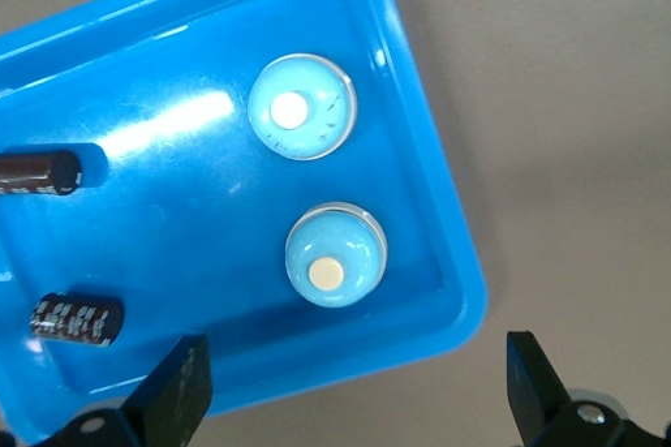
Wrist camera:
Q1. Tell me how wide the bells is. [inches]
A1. about 2.3 inches

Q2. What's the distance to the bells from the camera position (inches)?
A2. about 10.6 inches

